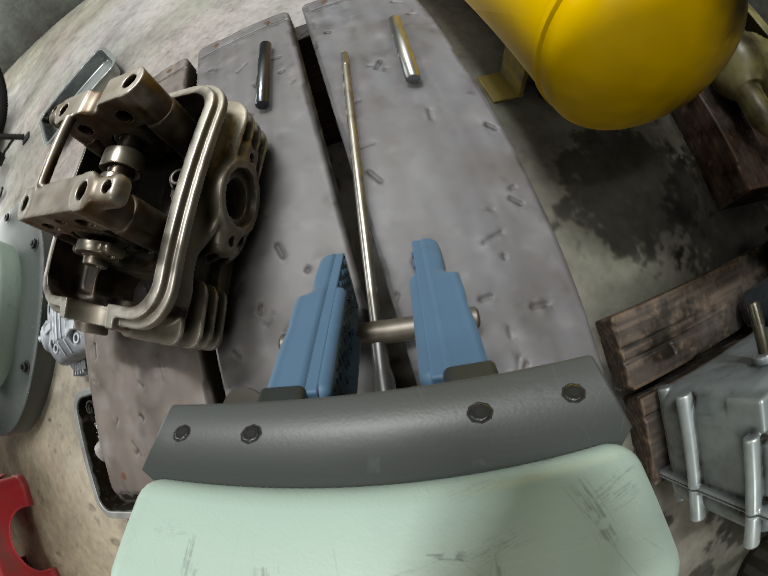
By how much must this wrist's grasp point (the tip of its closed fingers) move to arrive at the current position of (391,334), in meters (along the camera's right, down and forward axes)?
(0.004, 0.026, 0.008)

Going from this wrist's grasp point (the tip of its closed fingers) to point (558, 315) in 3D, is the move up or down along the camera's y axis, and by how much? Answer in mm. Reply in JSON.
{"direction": "down", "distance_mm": 19}

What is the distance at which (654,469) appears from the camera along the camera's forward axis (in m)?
0.258

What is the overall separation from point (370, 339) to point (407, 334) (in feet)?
0.055

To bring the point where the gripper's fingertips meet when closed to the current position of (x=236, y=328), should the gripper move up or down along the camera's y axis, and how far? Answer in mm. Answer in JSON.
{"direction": "down", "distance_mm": 27}

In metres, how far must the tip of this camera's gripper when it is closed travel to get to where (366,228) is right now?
0.035

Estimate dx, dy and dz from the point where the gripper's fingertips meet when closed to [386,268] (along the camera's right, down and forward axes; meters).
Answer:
(0.001, -0.004, 0.027)

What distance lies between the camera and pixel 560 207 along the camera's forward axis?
367mm

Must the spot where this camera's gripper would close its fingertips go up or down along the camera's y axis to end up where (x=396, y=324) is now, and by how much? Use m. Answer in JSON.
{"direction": "down", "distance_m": 0.022}

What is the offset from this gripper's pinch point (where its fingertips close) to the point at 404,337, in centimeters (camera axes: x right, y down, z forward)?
(0.9, 2.8, 0.9)

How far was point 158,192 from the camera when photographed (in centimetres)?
16.9

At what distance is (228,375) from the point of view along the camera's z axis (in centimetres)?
17.9

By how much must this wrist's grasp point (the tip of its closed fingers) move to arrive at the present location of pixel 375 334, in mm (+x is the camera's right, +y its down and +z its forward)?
(-4, 26, 8)

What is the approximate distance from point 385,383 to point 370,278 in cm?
5.0

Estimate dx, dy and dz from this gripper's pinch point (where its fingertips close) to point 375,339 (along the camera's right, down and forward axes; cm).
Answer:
(-0.4, 2.9, 0.9)

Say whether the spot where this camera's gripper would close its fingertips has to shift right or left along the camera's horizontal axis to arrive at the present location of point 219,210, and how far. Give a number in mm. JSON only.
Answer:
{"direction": "left", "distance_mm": 77}

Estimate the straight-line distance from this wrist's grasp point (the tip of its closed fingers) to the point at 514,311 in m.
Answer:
0.067

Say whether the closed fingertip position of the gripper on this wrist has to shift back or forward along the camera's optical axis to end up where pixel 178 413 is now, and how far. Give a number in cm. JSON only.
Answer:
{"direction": "back", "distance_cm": 8.4}

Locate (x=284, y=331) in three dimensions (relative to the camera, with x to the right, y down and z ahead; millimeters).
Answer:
(-51, 22, 180)
